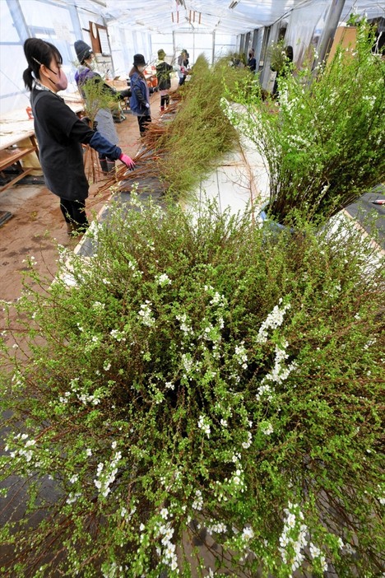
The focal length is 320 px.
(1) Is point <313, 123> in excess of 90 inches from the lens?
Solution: No.
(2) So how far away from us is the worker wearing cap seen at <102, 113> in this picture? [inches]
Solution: 165.9 inches.
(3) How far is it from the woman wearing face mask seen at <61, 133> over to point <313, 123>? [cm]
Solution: 168.7 centimetres.
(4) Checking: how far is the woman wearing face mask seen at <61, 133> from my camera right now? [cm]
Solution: 225.8 centimetres.
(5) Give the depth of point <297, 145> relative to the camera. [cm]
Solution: 171.5 centimetres.
